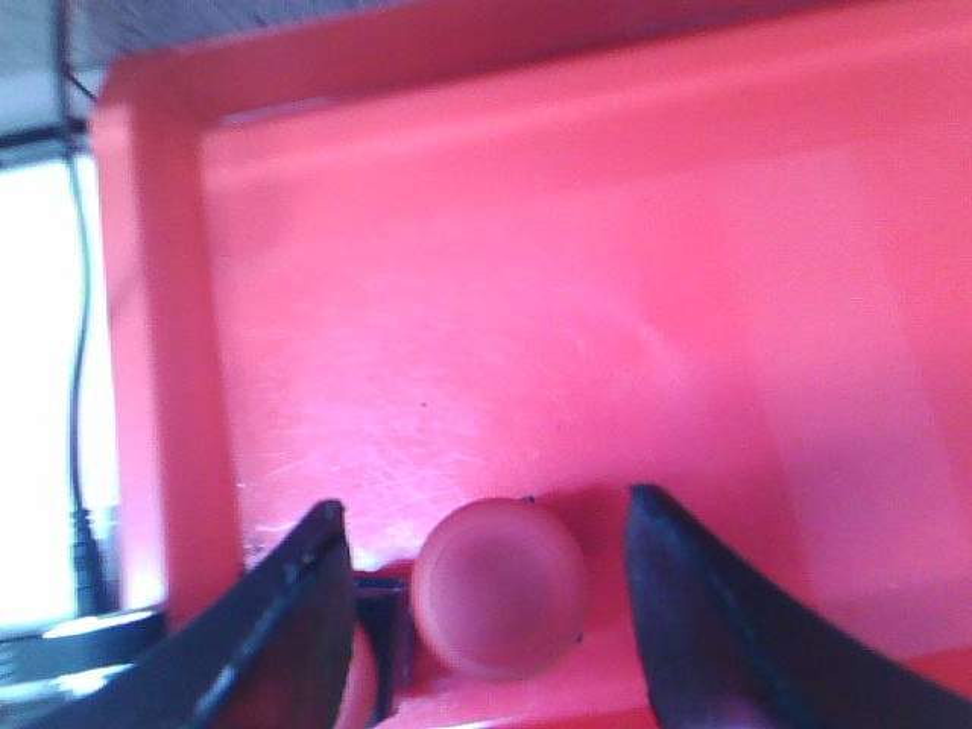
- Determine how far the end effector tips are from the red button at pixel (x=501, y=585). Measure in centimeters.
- 4.8cm
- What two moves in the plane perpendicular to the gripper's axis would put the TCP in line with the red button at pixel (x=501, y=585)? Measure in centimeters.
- 0.1cm right, 3.3cm down
